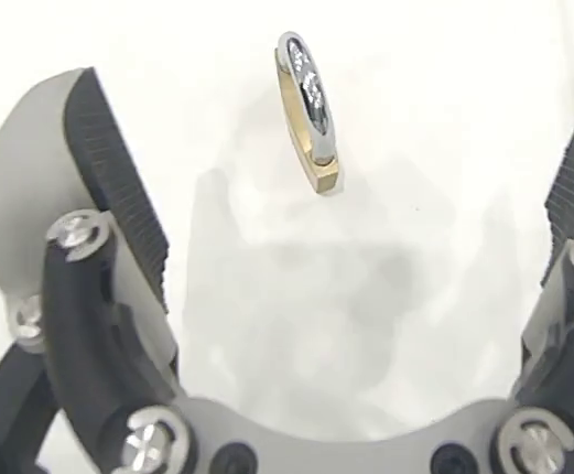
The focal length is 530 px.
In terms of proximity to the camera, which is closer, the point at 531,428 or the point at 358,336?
the point at 531,428

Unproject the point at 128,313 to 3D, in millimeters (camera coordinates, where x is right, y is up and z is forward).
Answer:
(-23, -11, 85)

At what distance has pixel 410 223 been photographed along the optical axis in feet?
0.610

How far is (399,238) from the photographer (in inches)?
7.32

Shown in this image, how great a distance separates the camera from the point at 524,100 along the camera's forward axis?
7.25 inches

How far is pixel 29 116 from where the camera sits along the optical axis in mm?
95

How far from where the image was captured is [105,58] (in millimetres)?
194

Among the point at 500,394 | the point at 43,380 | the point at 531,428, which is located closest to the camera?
the point at 531,428

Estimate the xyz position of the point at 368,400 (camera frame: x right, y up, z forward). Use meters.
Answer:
(0.027, -0.052, 0.185)

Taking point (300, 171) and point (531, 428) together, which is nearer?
point (531, 428)

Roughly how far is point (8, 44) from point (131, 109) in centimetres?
5.5

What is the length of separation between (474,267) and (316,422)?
72 mm

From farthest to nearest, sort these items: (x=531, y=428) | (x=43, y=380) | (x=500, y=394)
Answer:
(x=500, y=394) → (x=43, y=380) → (x=531, y=428)

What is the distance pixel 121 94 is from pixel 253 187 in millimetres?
60

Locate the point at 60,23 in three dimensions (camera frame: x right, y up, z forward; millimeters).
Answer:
(-87, 79, 196)

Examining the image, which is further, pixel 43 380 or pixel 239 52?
pixel 239 52

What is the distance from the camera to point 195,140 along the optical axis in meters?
0.191

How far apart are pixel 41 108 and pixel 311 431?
13.3 centimetres

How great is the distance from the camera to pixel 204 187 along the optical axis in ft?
0.625

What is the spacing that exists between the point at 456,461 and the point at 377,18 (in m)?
0.164

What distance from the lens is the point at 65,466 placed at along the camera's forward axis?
19.0 centimetres

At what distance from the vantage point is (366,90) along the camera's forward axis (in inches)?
7.40

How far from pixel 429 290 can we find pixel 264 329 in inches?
2.23
